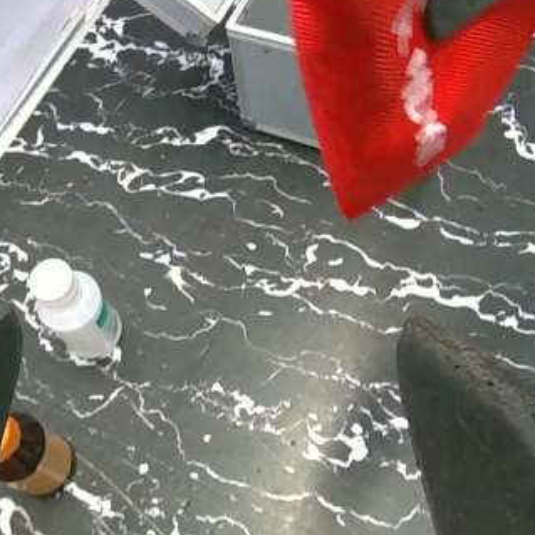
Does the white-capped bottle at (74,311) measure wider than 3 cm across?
Yes.
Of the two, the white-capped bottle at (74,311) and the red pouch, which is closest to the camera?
The red pouch, I think.
